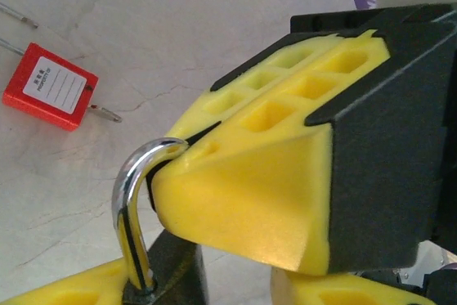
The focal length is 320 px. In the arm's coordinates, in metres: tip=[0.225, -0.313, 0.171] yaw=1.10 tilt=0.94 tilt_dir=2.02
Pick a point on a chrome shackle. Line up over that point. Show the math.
Chrome shackle: pixel (131, 208)
Spot straight below the gripper: (60, 251)
Offset right in the picture ≈ -0.034 m (measured parallel to the ground, though from here the point appears right of the landing spot)
Offset up in the picture ≈ 0.016 m
Picture right, in the arm's axes = (cos(yaw), sin(yaw)) = (cos(1.10), sin(1.10)) = (0.454, 0.891)
Picture up, in the arm's axes = (-sin(yaw), cos(yaw)) = (-0.891, 0.454)
Move = offset right × picture right + offset up × picture up = -0.034 × (0.454, 0.891) + 0.016 × (-0.891, 0.454) = (-0.030, -0.023) m
Target = tip + move = (0.225, -0.313) + (-0.030, -0.023) = (0.195, -0.336) m
Distance to move = √((-0.030)² + (-0.023)²) = 0.038 m
Already lined up (within 0.02 m)? 0.038 ≥ 0.02, so no
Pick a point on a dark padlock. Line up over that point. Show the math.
Dark padlock: pixel (169, 285)
Spot straight below the gripper: (60, 251)
Offset right in the picture ≈ -0.021 m (measured parallel to the ground, though from here the point appears right of the landing spot)
Offset up in the picture ≈ 0.000 m
Picture right, in the arm's axes = (cos(yaw), sin(yaw)) = (cos(1.10), sin(1.10)) = (0.454, 0.891)
Picture up, in the arm's axes = (-sin(yaw), cos(yaw)) = (-0.891, 0.454)
Move = offset right × picture right + offset up × picture up = -0.021 × (0.454, 0.891) + 0.000 × (-0.891, 0.454) = (-0.010, -0.019) m
Target = tip + move = (0.225, -0.313) + (-0.010, -0.019) = (0.215, -0.332) m
Distance to move = √((-0.010)² + (-0.019)²) = 0.021 m
Already lined up (within 0.02 m)? 0.021 ≥ 0.02, so no
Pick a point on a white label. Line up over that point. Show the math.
White label: pixel (51, 87)
Spot straight below the gripper: (60, 251)
Offset right in the picture ≈ -0.021 m
Offset up in the picture ≈ 0.099 m
Picture right, in the arm's axes = (cos(yaw), sin(yaw)) = (cos(1.10), sin(1.10)) = (0.454, 0.891)
Picture up, in the arm's axes = (-sin(yaw), cos(yaw)) = (-0.891, 0.454)
Move = offset right × picture right + offset up × picture up = -0.021 × (0.454, 0.891) + 0.099 × (-0.891, 0.454) = (-0.098, 0.026) m
Target = tip + move = (0.225, -0.313) + (-0.098, 0.026) = (0.127, -0.287) m
Distance to move = √((-0.098)² + 0.026²) = 0.101 m
Already lined up (within 0.02 m)? 0.101 ≥ 0.02, so no
